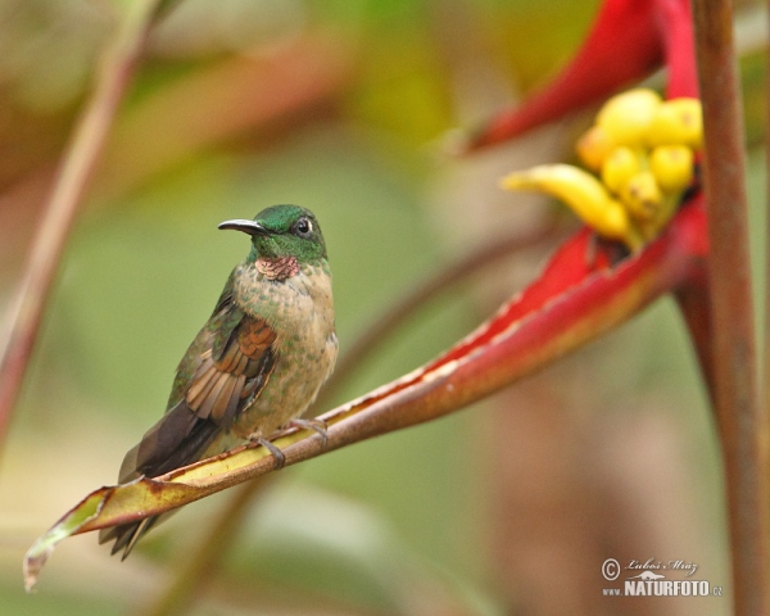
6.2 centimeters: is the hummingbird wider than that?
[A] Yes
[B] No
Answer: [B]
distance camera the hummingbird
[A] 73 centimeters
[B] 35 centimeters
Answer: [B]
